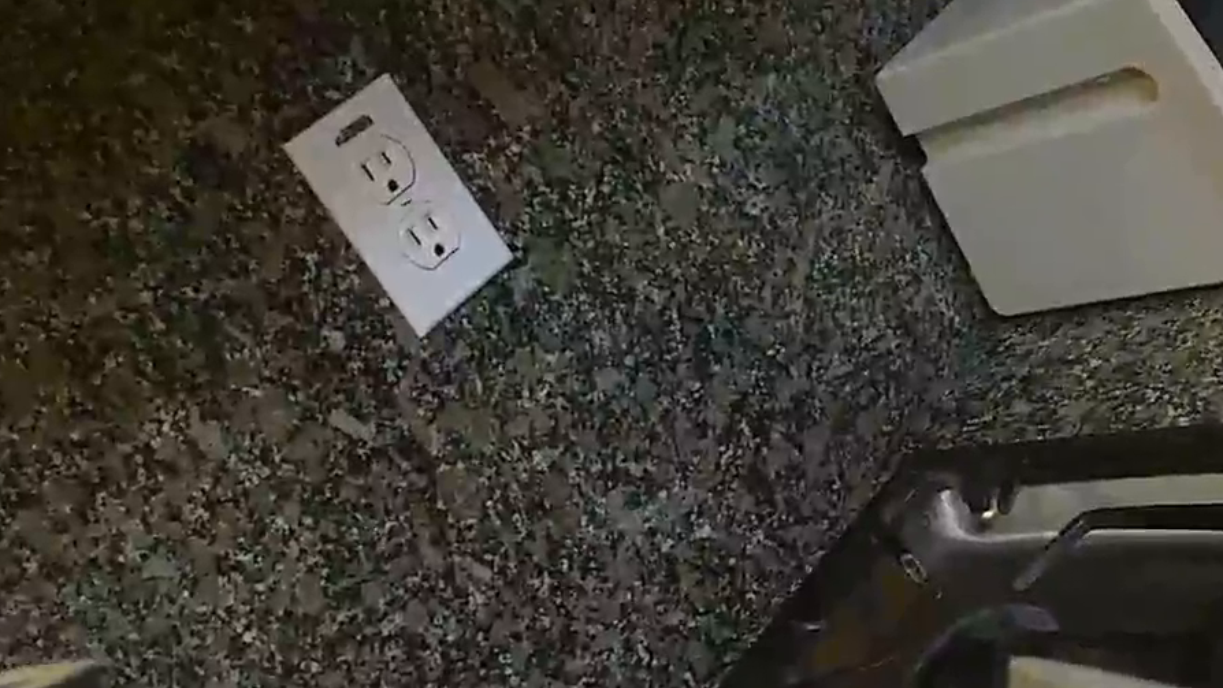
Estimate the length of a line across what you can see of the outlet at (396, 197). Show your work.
True span ≈ 11.1 cm
Endpoints: (334, 109), (465, 296)
Span in the image = √((465 - 334)² + (296 - 109)²) = 228 px
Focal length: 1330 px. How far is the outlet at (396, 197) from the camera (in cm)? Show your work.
Depth = focal length × true span / span in the image = 1330 × 11.1 / 228 = 64.8 cm
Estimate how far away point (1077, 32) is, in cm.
69.6
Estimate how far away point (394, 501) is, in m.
0.63
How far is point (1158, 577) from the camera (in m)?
0.54
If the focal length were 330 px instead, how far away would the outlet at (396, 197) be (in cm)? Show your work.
Depth = focal length × true span / span in the image = 330 × 11.1 / 228 = 16.1 cm
